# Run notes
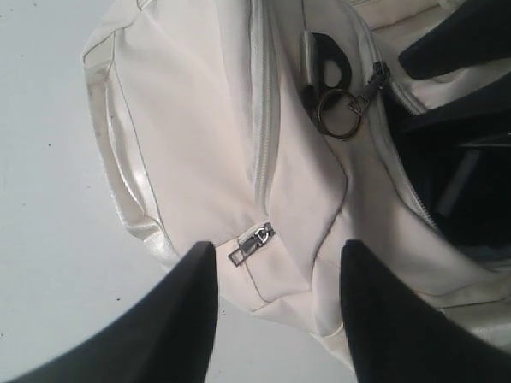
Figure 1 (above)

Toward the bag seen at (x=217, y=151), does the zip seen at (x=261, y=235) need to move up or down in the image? Up
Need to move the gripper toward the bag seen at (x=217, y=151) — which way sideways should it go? Left
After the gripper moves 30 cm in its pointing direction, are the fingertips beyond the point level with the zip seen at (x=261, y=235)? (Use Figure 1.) Yes
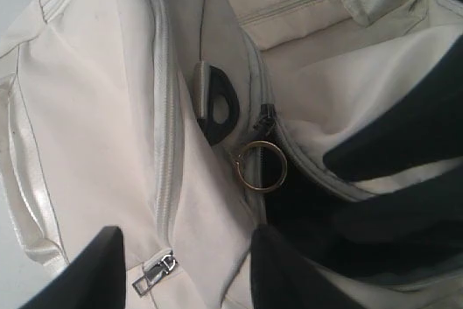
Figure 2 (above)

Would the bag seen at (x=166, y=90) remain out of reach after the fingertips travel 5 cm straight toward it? Yes
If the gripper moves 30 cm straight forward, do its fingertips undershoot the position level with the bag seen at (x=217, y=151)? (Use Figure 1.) No
